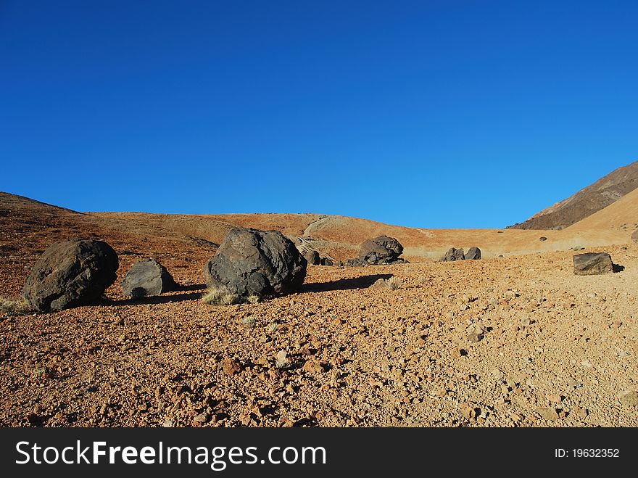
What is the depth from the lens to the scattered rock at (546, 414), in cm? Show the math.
Edges: (537, 413), (558, 413)
Actual size parallel to the image plane ≈ 21.8 cm
Apparent size = 558 - 537 = 21 px
Focal length ≈ 420 px
Distance = focal length * actual size / apparent size = 420 * 21.8 / 21 = 436.0 cm
